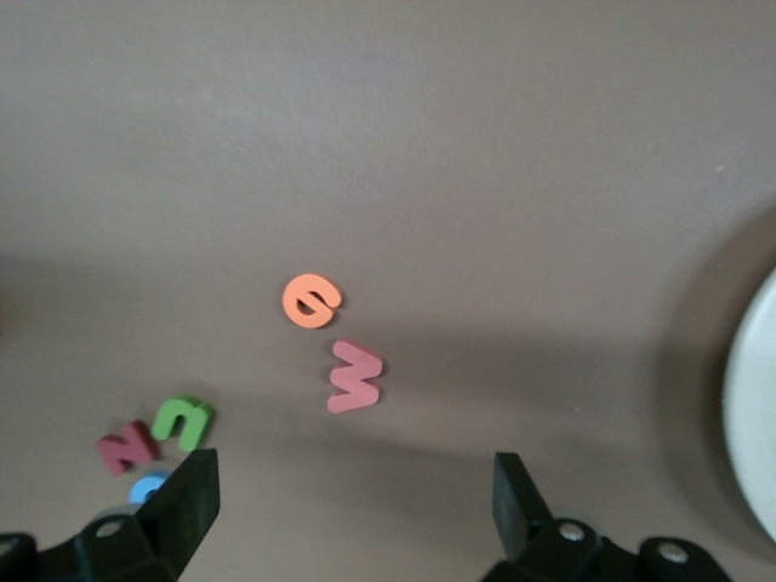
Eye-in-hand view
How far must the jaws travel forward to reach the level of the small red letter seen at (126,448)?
7.0 centimeters
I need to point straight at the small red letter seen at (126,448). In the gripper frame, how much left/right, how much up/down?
left: 12.2 centimeters; down: 2.7 centimeters
